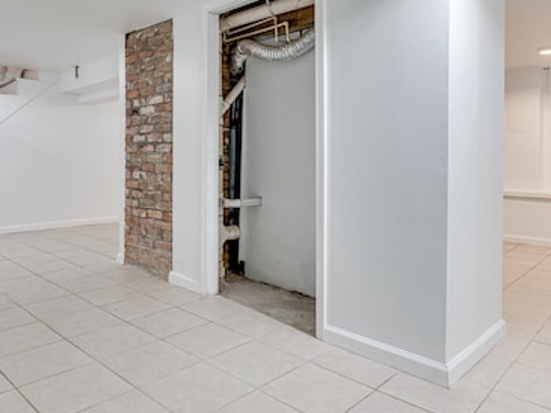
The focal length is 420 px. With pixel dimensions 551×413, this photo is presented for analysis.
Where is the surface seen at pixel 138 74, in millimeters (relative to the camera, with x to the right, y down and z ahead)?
(-1344, -1289, 3902)

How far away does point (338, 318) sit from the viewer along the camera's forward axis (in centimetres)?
250

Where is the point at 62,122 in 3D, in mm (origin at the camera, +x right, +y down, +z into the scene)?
(-3249, -1281, 6114)

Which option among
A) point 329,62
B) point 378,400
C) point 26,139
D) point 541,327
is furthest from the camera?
point 26,139

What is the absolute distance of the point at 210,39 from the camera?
10.4ft

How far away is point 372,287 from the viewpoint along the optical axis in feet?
7.65

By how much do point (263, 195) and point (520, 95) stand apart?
401 centimetres

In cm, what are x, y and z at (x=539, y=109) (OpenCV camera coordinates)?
(335, -127, 546)

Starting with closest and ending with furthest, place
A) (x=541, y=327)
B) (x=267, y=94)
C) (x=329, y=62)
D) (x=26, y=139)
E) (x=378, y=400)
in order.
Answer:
1. (x=378, y=400)
2. (x=329, y=62)
3. (x=541, y=327)
4. (x=267, y=94)
5. (x=26, y=139)

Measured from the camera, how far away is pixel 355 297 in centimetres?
241

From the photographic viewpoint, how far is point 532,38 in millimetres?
4129

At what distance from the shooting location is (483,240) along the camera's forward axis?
7.95 feet

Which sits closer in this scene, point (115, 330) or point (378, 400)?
point (378, 400)

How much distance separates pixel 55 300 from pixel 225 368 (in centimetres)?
168

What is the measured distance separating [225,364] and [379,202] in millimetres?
1162

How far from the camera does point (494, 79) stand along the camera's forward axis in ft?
7.83

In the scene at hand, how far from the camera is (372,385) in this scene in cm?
212

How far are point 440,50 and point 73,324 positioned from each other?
2673 mm

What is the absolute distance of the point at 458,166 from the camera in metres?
2.10

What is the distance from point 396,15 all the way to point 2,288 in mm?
3543

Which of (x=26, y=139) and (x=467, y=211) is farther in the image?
(x=26, y=139)

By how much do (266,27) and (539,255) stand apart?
3.95 meters

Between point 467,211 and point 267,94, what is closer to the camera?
point 467,211
